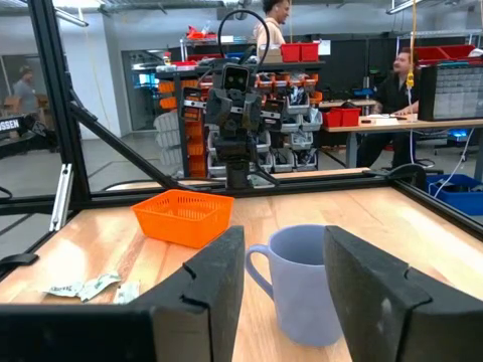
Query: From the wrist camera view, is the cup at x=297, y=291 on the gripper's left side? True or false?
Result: false
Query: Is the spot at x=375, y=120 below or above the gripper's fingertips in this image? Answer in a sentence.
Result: In the image, the spot at x=375, y=120 is above the gripper's fingertips.
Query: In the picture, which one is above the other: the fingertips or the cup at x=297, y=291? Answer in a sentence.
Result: The fingertips appear above the cup at x=297, y=291 in the picture.
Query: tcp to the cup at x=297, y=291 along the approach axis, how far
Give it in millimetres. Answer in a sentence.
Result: The axial distance from the jaws to the cup at x=297, y=291 is 148 millimetres.
